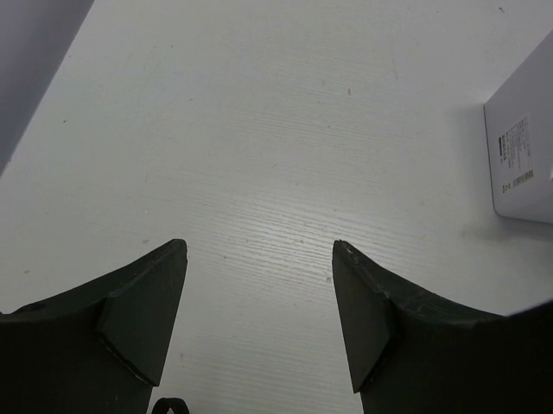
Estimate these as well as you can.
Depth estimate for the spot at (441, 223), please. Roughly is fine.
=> 0.33m
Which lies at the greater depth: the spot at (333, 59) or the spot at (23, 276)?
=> the spot at (333, 59)
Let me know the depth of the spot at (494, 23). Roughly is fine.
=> 0.43m
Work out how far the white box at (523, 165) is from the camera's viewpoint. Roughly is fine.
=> 0.30m
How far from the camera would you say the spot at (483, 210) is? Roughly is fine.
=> 0.34m
